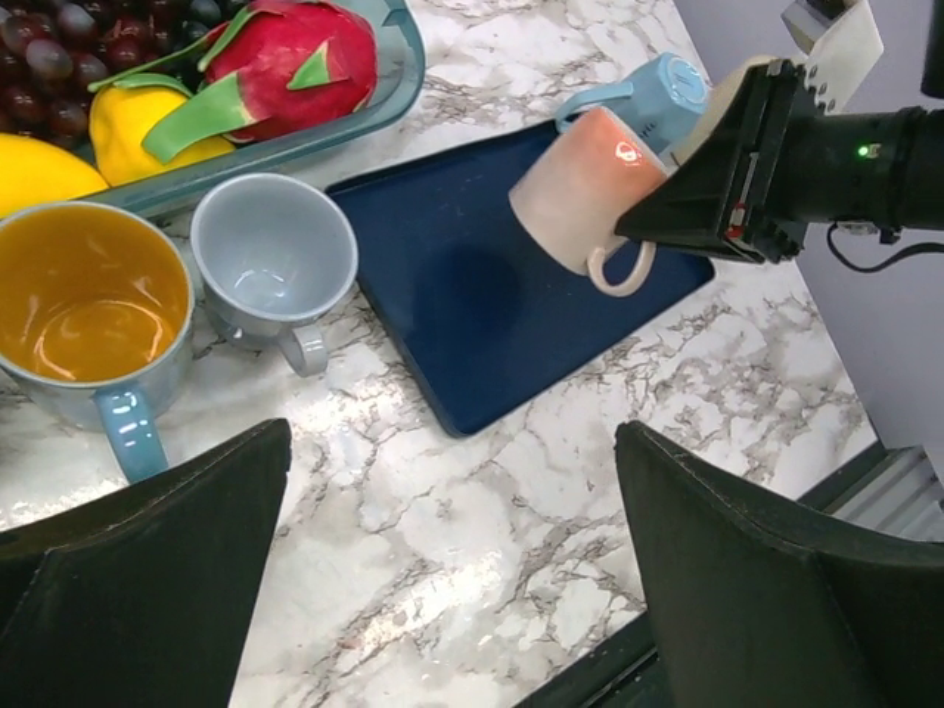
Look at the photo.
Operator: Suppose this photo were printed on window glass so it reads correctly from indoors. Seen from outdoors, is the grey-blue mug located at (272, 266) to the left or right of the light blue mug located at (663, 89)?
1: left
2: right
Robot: 2
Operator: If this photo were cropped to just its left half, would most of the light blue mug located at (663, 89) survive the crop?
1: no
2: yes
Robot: 1
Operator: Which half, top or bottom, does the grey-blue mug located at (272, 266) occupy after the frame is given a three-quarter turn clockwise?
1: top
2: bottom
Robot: 2
